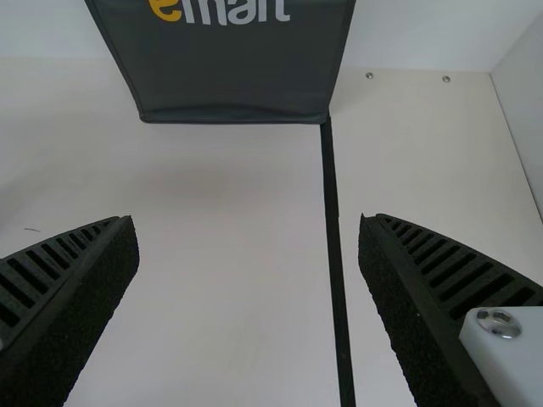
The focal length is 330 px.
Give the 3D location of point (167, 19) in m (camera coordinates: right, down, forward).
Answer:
(-0.114, -0.200, 0.359)

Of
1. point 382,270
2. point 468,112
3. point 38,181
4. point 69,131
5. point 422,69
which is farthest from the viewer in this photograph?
point 422,69

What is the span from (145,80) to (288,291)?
34.1 centimetres

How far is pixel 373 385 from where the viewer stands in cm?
38.3

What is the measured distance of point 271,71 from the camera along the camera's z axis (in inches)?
17.10

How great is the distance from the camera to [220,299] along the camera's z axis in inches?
16.35

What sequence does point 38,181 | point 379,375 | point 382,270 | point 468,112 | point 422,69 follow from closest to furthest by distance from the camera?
point 382,270 < point 379,375 < point 38,181 < point 468,112 < point 422,69

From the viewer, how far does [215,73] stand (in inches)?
17.08

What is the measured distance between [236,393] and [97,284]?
1.129 ft

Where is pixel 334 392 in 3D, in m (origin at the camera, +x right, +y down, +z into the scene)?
(0.072, 0.216, 0.378)

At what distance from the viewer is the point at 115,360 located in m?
0.381

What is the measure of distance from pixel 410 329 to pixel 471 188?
0.505 metres

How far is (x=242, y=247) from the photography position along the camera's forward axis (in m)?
0.446

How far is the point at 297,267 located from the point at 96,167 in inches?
12.83

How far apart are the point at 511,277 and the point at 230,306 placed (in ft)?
1.213

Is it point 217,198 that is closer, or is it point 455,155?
point 217,198

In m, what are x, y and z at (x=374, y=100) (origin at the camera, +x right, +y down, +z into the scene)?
(0.174, -0.175, 0.565)

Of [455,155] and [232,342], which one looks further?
[455,155]

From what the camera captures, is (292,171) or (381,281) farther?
(292,171)

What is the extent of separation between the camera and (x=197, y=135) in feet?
1.703

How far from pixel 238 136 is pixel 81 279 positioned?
0.457m

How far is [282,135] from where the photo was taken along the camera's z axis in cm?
52.6

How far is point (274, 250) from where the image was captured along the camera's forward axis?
445 millimetres
